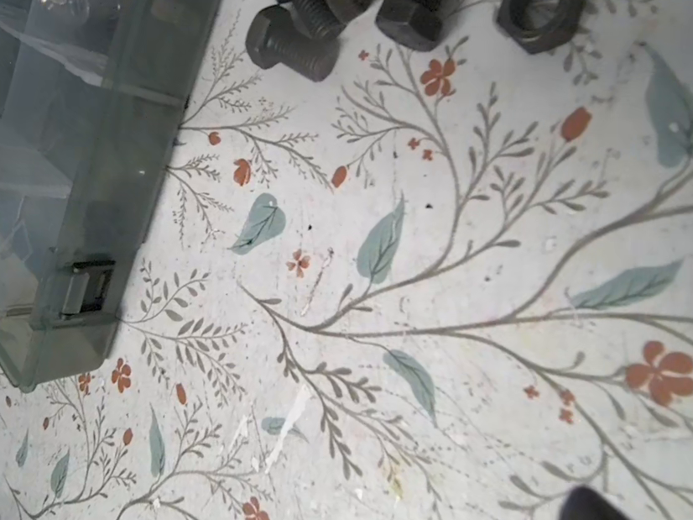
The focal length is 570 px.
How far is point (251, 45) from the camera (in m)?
0.230
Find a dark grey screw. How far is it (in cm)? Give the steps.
Pixel: (277, 44)
Opposite edges: (250, 23), (327, 75)
Size in the image = √((327 − 250)² + (75 − 23)²) = 93 px
Physical size ≈ 3.7 cm
Distance = focal length × physical size / size in the image = 570 × 3.7 / 93 = 22.7 cm
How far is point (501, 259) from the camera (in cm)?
18.1
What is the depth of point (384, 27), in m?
0.194
